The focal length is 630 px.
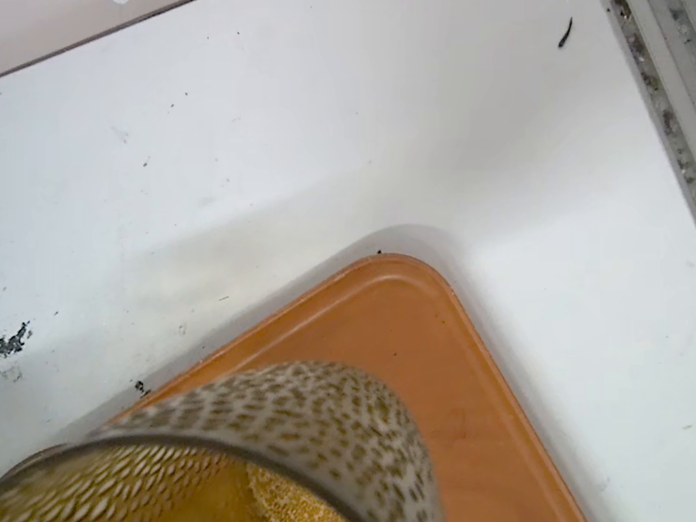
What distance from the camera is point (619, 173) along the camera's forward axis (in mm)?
279

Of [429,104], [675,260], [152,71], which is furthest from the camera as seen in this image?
[152,71]

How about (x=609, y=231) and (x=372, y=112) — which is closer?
(x=609, y=231)

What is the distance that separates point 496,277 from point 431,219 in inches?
1.61

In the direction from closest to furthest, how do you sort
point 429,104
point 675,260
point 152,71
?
1. point 675,260
2. point 429,104
3. point 152,71

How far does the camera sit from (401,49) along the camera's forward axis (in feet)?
1.062

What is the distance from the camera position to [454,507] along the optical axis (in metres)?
0.264

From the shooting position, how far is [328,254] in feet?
1.016

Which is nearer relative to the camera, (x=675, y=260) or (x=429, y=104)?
(x=675, y=260)

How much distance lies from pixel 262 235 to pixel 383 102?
0.281ft

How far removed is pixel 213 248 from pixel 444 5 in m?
0.163

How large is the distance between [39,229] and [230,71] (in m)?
0.124

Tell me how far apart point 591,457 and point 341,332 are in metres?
0.122

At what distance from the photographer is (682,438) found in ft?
0.808

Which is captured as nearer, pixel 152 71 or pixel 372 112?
pixel 372 112

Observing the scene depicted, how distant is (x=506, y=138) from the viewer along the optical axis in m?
0.298

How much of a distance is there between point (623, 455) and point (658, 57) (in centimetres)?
18.6

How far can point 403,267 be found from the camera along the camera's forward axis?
288 mm

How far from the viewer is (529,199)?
0.946ft

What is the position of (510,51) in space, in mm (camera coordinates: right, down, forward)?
(82, -97, 307)

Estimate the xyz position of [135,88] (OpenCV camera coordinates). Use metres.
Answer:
(-0.108, -0.085, 0.360)

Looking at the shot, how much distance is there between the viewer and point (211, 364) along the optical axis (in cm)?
30.2

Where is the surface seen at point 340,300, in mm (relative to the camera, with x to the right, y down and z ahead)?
(-1, 17, 298)
